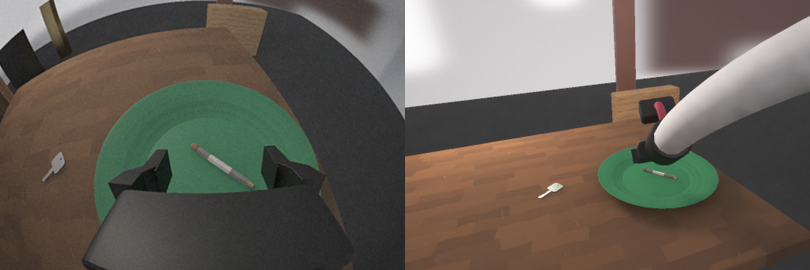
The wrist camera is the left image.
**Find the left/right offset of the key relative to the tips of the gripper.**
The lateral shift required before the jaws line up with the key is 23.3 centimeters to the left.

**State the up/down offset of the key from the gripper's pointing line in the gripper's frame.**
The end-effector-frame vertical offset from the gripper line to the key comes out to 3.8 centimeters down.

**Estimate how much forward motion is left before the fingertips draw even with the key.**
Projected onto the approach axis, the distance from the fingertips to the key comes to 2.4 centimeters.

